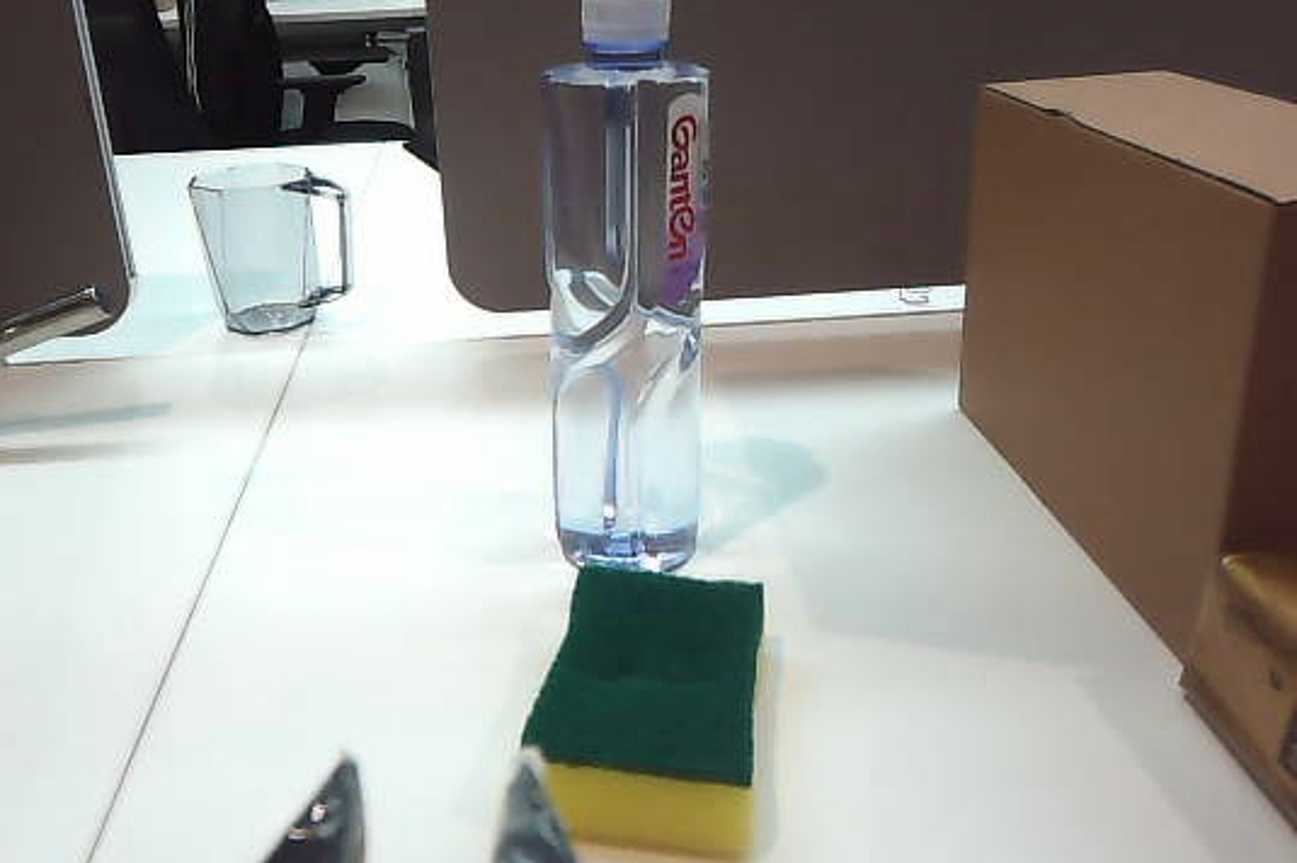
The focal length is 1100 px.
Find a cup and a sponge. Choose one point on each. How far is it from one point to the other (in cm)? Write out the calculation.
Cup: at (260, 248), depth ≈ 73.1 cm
Sponge: at (655, 711), depth ≈ 34.5 cm
Difference in the image plane ≈ 29.0 cm
Depth difference = 73.1 − 34.5 = 38.6 cm
Straight-line distance = √(difference in the image plane² + depth difference²) = √(29.0² + 38.6²) = 48.3 cm
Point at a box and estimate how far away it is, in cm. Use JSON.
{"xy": [1128, 338], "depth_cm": 41.5}
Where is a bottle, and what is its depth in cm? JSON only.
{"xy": [624, 277], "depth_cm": 41.2}
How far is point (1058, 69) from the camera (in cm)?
67.1
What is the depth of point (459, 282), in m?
0.711
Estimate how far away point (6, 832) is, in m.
0.346
